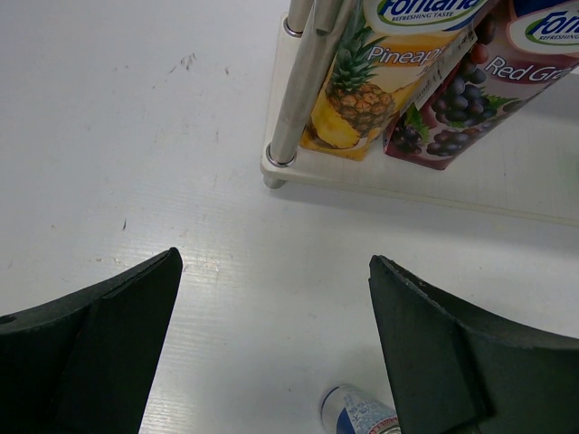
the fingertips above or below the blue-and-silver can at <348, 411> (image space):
above
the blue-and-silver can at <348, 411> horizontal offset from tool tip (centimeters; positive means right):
6
